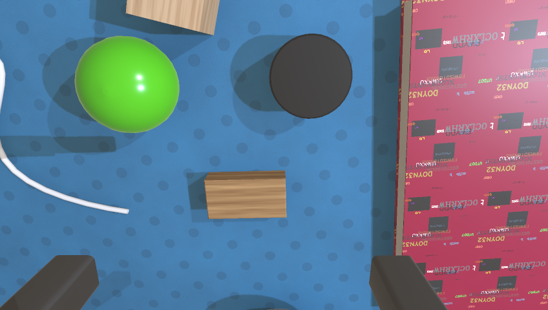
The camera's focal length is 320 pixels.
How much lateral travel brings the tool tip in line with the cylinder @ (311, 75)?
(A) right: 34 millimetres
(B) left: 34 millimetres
A
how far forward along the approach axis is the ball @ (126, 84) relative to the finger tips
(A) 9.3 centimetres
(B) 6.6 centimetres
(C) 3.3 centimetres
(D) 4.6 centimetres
A
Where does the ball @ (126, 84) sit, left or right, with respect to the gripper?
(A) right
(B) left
B
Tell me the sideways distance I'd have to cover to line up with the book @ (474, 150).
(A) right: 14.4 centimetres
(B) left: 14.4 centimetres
A
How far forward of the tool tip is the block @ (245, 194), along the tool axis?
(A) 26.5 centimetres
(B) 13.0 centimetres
B
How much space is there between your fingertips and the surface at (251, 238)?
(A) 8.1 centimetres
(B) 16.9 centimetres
B
